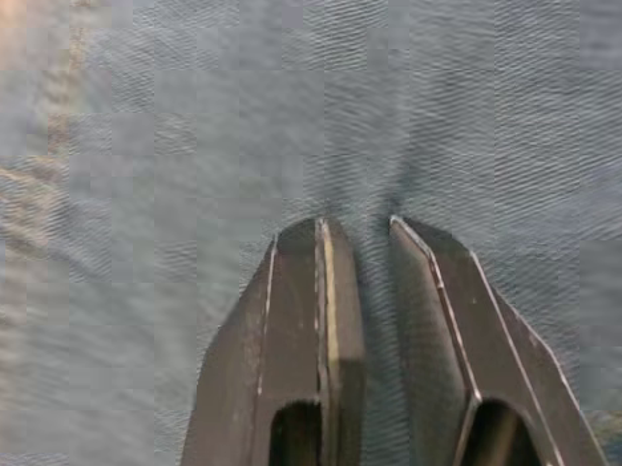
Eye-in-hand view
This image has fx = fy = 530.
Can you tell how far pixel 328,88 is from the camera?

105 mm.

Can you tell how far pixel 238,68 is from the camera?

111 mm.

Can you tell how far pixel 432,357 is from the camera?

69 mm.

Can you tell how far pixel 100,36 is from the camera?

123 mm.

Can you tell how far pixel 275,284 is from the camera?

71 mm.

